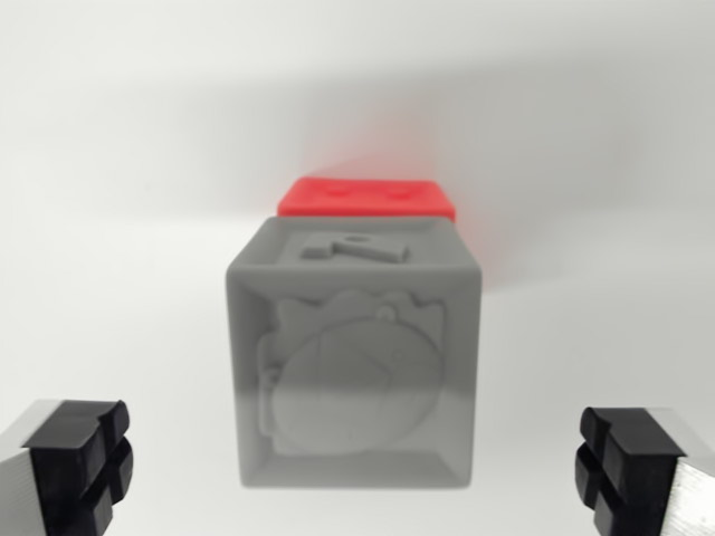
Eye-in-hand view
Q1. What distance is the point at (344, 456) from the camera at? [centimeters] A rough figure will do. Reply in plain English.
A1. The z-distance from the camera to the point at (344, 456) is 13 cm.

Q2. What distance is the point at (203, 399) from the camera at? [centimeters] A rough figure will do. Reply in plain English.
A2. The z-distance from the camera to the point at (203, 399) is 25 cm.

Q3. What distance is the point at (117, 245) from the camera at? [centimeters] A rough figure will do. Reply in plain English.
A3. The z-distance from the camera to the point at (117, 245) is 23 cm.

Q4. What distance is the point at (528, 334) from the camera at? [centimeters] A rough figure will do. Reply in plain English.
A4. The z-distance from the camera to the point at (528, 334) is 24 cm.

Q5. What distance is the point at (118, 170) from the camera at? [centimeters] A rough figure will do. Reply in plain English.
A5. The z-distance from the camera to the point at (118, 170) is 22 cm.

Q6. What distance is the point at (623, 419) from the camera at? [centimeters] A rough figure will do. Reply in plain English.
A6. The z-distance from the camera to the point at (623, 419) is 11 cm.

